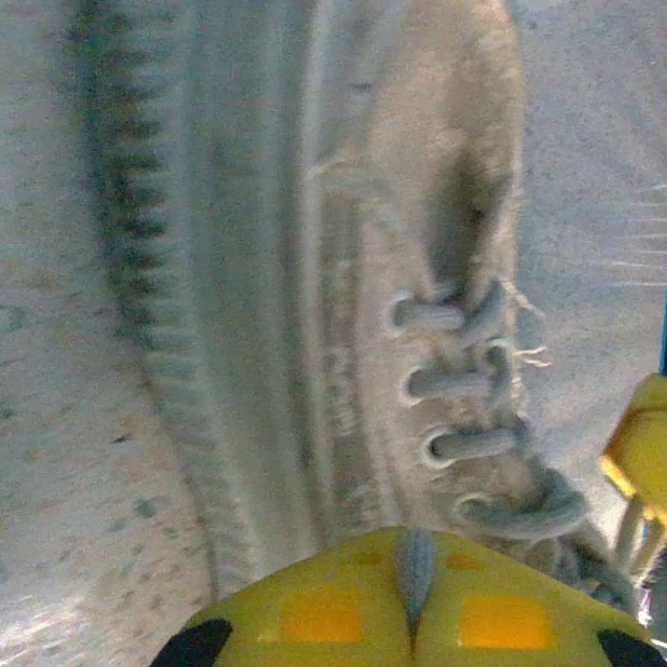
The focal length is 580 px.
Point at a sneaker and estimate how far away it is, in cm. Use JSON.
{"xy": [308, 161], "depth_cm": 8.3}
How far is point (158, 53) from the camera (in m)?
0.084
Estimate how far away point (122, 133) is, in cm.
9.2
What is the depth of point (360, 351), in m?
0.094
